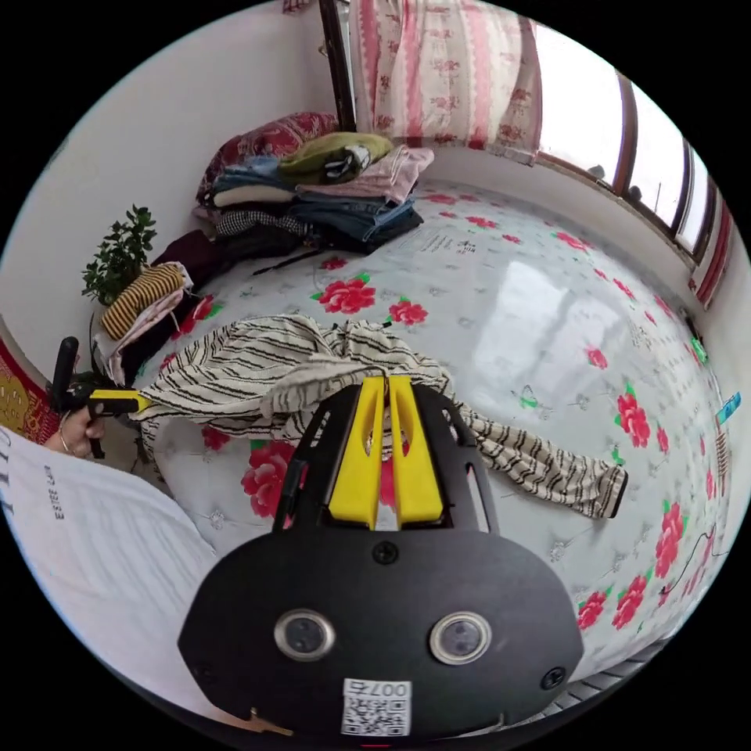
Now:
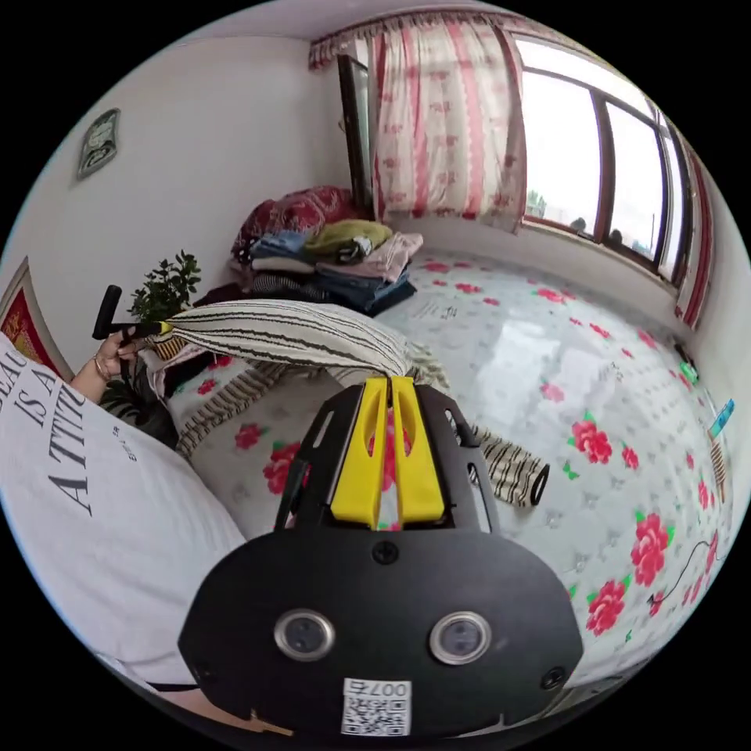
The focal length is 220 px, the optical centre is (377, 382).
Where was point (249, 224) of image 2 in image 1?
[215, 165]
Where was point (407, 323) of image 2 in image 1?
[415, 258]
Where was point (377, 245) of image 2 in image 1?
[376, 158]
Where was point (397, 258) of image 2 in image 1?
[403, 172]
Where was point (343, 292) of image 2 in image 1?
[332, 220]
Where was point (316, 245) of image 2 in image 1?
[294, 162]
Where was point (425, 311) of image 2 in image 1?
[437, 245]
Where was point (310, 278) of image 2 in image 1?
[289, 207]
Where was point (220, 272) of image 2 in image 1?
[184, 223]
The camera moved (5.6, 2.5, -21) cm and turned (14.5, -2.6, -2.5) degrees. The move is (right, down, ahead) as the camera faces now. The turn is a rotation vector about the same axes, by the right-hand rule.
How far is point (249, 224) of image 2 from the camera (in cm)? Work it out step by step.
In image 1: (215, 165)
Lens distortion: too large to triangulate
Depth by eye ≈ 148.6 cm
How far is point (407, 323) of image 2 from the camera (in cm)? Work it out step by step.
In image 1: (415, 258)
Lens distortion: too large to triangulate
Depth by eye ≈ 103.1 cm
